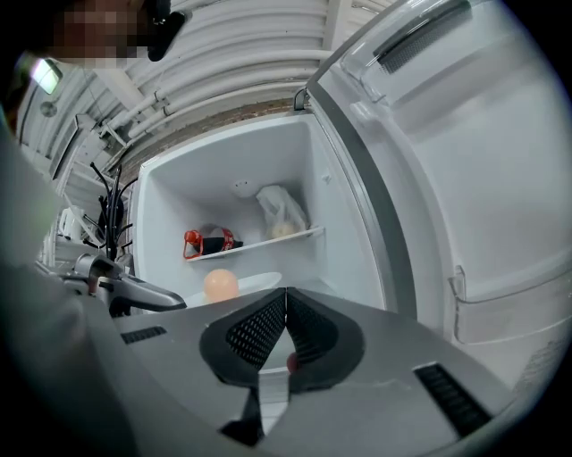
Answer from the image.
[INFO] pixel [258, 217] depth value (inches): 25.5
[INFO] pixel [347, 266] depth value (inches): 10.8
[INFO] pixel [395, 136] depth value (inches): 4.0
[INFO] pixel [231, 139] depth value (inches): 10.1
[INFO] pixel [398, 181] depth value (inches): 4.6
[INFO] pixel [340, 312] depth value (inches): 2.6
